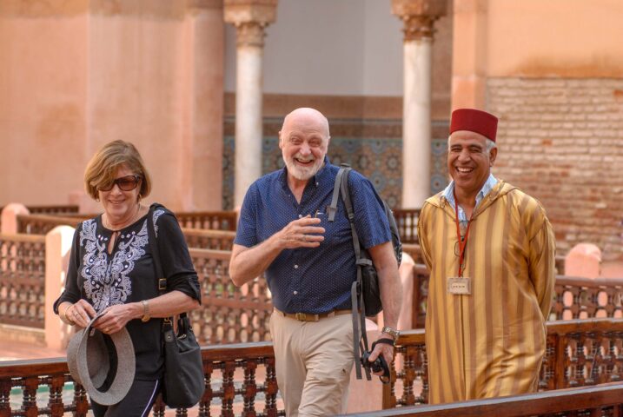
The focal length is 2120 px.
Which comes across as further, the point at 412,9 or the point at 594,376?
the point at 412,9

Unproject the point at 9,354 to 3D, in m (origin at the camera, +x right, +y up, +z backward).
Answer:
(-2.39, -1.15, -16.82)

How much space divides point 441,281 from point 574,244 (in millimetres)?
15858

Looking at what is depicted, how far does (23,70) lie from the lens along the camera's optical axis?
27.5 metres

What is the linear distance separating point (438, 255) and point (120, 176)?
1.05m

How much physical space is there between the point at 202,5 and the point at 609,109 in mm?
7532

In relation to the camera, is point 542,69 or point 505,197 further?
point 542,69

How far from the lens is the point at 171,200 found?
28479mm

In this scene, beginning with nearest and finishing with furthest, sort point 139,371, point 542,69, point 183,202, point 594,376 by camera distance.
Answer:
point 139,371, point 594,376, point 542,69, point 183,202

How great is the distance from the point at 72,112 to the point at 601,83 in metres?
7.82

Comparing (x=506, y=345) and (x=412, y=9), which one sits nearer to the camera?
(x=506, y=345)

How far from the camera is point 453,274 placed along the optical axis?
673 centimetres

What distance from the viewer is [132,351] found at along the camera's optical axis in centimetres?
660

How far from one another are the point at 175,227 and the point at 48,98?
20.8 meters

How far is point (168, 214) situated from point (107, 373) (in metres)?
0.54

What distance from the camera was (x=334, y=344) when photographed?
6945 mm

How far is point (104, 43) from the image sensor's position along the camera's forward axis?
88.2 ft

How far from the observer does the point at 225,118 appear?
2862cm

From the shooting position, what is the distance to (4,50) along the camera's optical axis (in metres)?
27.6

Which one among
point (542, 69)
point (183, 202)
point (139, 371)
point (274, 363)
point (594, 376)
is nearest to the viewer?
point (139, 371)

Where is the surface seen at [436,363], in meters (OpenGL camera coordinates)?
(0.40, -0.50, -6.84)

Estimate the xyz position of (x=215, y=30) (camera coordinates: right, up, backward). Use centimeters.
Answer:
(-126, 235, -2800)

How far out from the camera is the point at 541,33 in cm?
2258
